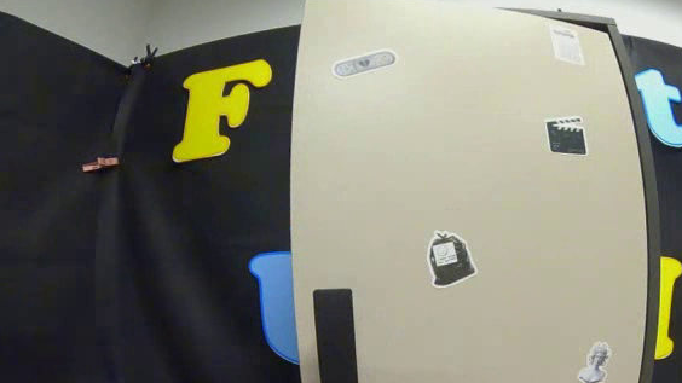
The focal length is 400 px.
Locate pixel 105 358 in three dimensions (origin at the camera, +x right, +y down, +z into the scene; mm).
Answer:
(-662, 451, 842)

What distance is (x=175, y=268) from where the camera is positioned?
908 mm

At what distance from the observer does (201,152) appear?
994 mm

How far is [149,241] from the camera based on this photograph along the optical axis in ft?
3.082

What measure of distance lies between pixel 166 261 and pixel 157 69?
2.291 feet

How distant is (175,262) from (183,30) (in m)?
0.914

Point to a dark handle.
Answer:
(336, 364)

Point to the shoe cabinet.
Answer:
[477,308]

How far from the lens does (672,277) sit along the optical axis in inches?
28.33

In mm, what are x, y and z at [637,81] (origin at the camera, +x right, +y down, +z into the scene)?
(793, -420, 858)

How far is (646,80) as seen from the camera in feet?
2.794

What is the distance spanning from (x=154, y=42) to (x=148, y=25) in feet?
0.537

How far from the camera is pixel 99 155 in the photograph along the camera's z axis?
0.994 metres

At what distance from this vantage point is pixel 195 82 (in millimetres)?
1066

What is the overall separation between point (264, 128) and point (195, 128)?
0.685 ft

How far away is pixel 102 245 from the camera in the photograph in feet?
3.082

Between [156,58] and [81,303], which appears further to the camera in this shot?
[156,58]
